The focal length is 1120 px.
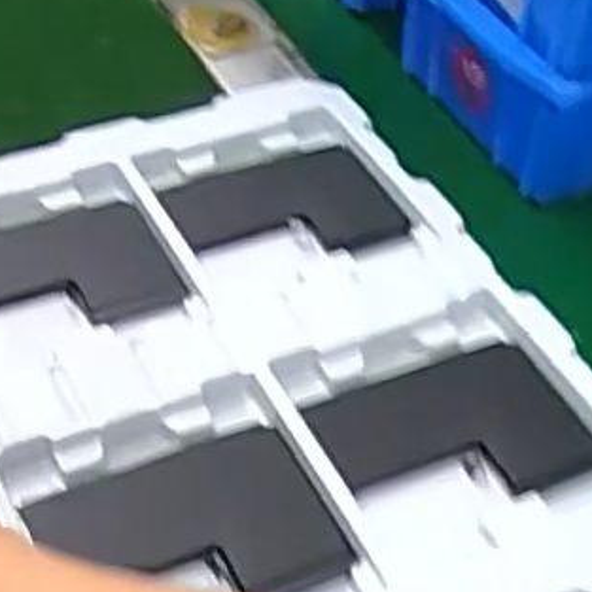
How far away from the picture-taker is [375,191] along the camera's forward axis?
0.481 m

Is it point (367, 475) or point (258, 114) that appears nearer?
point (367, 475)

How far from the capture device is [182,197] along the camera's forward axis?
47.1 cm

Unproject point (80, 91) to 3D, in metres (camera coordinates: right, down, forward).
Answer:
(-0.120, -0.113, 0.636)

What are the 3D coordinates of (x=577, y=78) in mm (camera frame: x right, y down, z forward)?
(110, -84, 456)

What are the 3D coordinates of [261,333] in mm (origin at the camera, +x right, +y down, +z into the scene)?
(-12, 14, 408)

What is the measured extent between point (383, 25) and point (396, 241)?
178 mm

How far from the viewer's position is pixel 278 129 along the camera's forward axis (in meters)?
0.505

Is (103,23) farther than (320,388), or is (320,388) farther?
(103,23)

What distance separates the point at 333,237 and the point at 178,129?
0.088 m

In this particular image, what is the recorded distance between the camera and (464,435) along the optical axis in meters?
0.392

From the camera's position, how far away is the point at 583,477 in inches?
14.85

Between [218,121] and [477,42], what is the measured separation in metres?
0.116

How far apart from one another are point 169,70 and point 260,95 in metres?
0.119

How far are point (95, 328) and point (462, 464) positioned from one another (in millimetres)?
142

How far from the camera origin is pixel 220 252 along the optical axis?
453 millimetres

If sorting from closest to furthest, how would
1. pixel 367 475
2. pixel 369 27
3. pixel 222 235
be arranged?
pixel 367 475 → pixel 222 235 → pixel 369 27

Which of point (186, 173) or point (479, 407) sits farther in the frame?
point (186, 173)

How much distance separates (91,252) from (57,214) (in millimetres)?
28

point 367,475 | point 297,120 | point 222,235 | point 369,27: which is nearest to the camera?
point 367,475

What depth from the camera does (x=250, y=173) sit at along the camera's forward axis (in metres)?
0.488

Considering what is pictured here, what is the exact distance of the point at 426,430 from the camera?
0.392m

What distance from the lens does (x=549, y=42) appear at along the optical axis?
464mm
